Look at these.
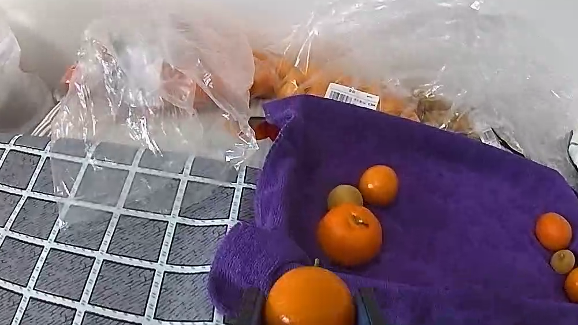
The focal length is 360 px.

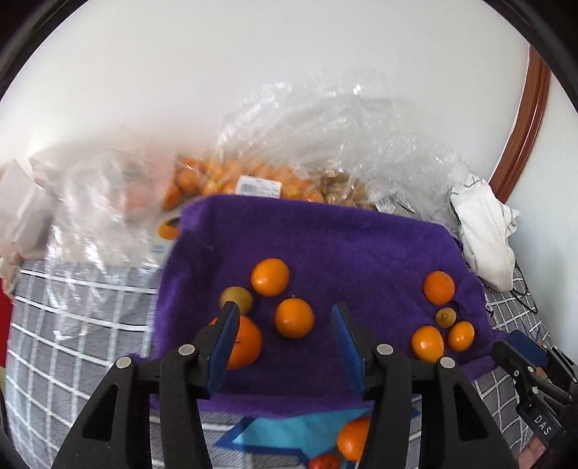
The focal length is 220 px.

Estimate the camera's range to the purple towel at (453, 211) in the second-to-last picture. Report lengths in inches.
It's roughly 12.0 inches from the lens.
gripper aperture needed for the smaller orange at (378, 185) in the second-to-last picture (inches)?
Around 1.3 inches, I'd say.
